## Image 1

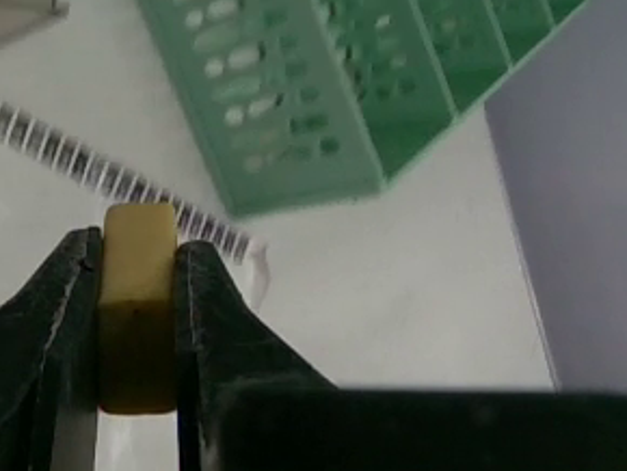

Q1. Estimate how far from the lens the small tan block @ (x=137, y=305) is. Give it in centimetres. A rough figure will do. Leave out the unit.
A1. 12

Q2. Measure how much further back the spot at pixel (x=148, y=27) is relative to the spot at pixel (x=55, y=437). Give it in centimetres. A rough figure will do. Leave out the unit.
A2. 31

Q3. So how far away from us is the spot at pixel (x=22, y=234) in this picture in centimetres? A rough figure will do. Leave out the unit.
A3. 31

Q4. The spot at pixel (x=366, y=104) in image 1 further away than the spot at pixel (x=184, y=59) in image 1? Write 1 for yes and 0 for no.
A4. 1

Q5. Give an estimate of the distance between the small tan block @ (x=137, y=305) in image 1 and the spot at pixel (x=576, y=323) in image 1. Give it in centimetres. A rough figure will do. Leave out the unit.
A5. 67

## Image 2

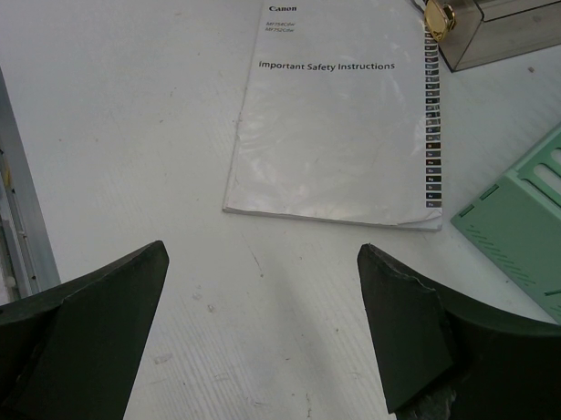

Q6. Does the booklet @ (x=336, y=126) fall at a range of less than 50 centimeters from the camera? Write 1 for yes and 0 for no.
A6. 1

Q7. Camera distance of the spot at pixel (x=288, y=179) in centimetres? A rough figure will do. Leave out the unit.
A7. 32

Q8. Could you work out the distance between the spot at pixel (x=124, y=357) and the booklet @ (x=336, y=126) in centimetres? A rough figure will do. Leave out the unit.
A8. 27

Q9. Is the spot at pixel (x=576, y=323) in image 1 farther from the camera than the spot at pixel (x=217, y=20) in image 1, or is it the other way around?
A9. spot at pixel (x=576, y=323) in image 1

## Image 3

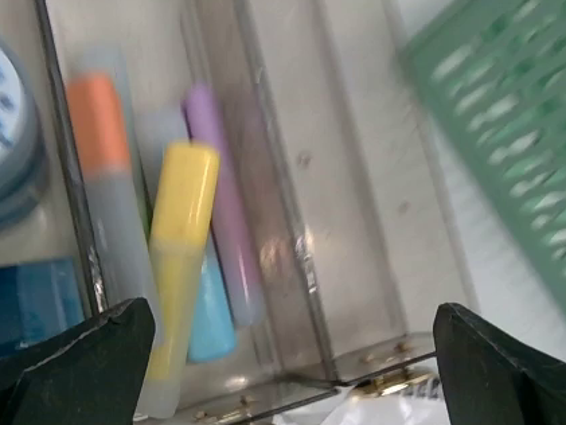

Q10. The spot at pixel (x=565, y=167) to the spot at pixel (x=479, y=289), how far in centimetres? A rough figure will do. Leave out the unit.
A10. 8

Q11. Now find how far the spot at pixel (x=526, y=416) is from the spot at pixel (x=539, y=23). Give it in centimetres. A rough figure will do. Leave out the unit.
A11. 22

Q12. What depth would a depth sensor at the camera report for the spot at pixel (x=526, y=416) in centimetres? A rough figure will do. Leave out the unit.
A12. 8

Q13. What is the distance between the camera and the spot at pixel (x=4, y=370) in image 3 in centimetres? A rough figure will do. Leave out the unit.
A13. 9

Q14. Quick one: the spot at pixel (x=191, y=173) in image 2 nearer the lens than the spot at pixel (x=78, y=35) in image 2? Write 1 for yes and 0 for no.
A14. 1

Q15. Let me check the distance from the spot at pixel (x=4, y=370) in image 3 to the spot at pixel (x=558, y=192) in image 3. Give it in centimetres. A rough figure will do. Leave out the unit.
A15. 28

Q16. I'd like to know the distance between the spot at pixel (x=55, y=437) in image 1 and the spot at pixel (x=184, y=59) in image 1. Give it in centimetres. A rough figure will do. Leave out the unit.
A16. 32

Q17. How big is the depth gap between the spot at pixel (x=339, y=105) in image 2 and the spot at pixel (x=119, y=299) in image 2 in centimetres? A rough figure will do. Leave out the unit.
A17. 23

